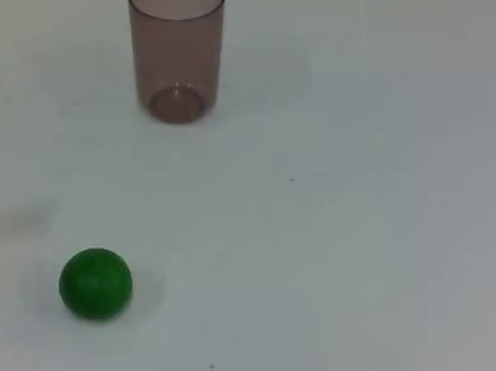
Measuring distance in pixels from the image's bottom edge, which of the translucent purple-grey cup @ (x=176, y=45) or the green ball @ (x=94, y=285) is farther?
The translucent purple-grey cup.
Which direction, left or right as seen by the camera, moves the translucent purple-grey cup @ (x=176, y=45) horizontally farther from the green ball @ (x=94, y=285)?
Right.
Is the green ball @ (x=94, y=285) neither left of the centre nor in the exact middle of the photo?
No.
